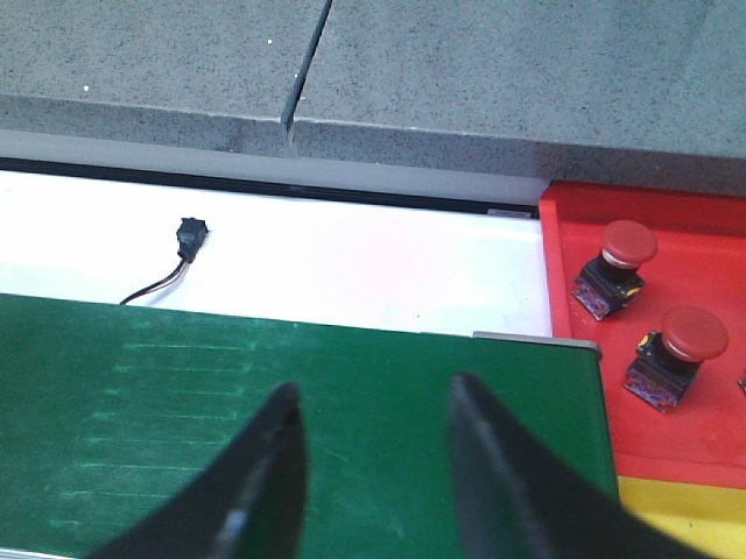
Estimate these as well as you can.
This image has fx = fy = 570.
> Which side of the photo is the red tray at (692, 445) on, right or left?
right
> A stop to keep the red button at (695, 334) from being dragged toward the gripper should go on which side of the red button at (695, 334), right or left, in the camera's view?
left
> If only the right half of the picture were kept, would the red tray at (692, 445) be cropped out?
no
